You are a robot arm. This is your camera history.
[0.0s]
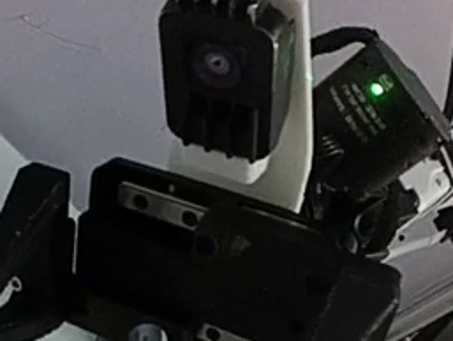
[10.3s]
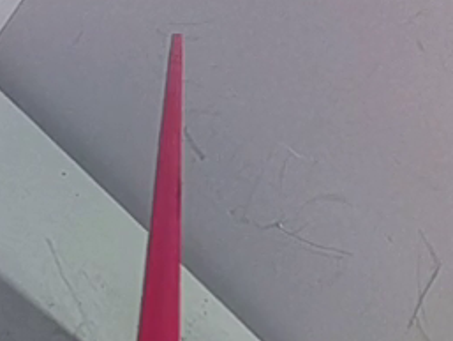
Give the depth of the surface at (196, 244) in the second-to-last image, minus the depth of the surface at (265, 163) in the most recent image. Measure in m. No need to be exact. -0.51 m
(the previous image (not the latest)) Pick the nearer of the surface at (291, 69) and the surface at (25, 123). the surface at (291, 69)
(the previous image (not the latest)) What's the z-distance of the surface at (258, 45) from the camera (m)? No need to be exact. about 0.16 m
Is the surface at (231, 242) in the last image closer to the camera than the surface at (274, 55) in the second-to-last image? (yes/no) no
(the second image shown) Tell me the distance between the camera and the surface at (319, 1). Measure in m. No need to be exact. about 0.68 m
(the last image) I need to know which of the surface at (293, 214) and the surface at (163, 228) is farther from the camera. the surface at (293, 214)
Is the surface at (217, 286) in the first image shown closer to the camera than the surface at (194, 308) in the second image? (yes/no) yes
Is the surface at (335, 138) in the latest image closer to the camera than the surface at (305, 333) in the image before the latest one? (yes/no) no
